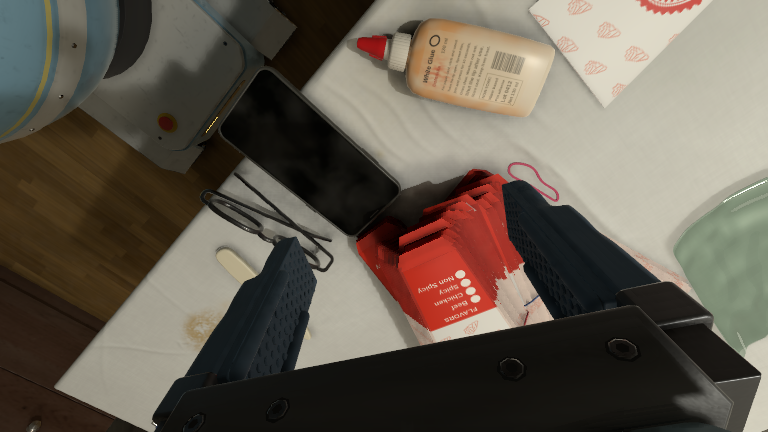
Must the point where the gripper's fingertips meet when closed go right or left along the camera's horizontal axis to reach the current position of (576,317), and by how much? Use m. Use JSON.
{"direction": "right", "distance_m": 0.027}

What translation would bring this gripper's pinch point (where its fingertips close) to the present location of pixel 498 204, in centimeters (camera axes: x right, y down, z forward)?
(9.4, -2.0, 13.7)

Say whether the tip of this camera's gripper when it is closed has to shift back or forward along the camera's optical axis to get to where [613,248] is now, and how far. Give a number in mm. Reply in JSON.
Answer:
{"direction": "back", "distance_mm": 66}

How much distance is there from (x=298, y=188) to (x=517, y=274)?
228 millimetres

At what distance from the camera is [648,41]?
0.259 metres

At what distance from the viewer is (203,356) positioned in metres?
0.095

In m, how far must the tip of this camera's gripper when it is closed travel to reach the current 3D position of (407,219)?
0.183

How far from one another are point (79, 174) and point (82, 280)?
0.475 meters

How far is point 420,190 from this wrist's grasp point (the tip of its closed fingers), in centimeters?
17.4

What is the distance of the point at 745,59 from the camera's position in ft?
0.871

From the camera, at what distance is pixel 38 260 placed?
1.245 meters

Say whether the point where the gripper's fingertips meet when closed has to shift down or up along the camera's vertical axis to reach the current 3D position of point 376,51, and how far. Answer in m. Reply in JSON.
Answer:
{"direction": "up", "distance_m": 0.136}

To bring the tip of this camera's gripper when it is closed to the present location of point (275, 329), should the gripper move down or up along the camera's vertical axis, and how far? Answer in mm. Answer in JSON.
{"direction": "down", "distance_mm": 30}

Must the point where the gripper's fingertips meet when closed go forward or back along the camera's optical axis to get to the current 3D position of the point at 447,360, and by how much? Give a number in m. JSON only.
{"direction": "back", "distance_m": 0.093}

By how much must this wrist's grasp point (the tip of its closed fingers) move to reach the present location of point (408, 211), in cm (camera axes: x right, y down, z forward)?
(1.6, -1.4, 17.8)

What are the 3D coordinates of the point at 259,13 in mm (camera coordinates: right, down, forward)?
(-287, -467, 751)

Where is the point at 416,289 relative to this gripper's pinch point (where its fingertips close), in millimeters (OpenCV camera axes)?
(20, 55, 133)

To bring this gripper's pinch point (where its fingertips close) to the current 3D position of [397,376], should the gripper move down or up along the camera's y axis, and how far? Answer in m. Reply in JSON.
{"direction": "down", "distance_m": 0.020}

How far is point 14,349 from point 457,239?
1627 mm

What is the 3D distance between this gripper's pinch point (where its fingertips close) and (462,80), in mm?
157
